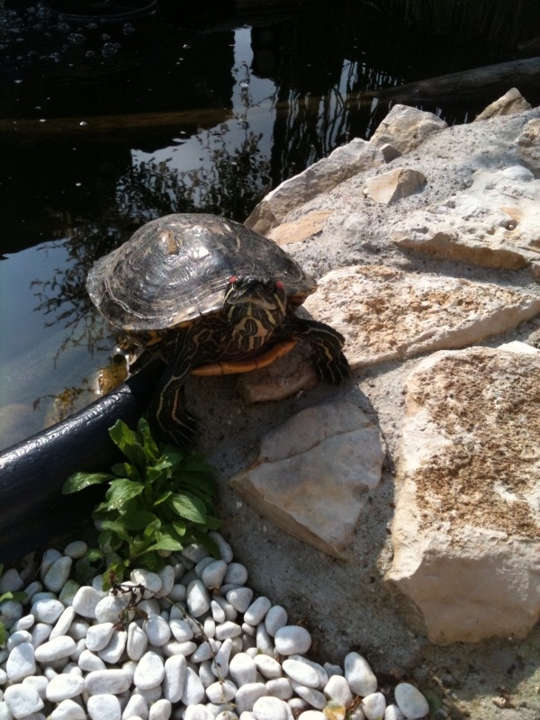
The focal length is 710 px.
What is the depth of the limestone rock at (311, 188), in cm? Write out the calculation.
Edge pixels: (245, 225), (375, 146)
Real size ≈ 24.0 cm
Size in the image = √((375 − 245)² + (225 − 146)²) = 152 px
Distance from the camera = focal length × real size ÷ size in the image = 710 × 24.0 ÷ 152 = 112.1 cm
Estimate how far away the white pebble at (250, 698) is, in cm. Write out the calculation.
Edge pixels: (235, 694), (266, 694)
Real size ≈ 2.4 cm
Size in the image = 266 − 235 = 31 px
Distance from the camera = focal length × real size ÷ size in the image = 710 × 2.4 ÷ 31 = 55.0 cm
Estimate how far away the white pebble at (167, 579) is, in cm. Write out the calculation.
Edge pixels: (167, 565), (165, 596)
Real size ≈ 2.8 cm
Size in the image = √((167 − 165)² + (596 − 565)²) = 31 px
Distance from the camera = focal length × real size ÷ size in the image = 710 × 2.8 ÷ 31 = 64.1 cm
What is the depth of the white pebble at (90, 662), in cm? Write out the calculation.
Edge pixels: (77, 663), (104, 663)
Real size ≈ 2.2 cm
Size in the image = 104 − 77 = 27 px
Distance from the camera = focal length × real size ÷ size in the image = 710 × 2.2 ÷ 27 = 57.9 cm
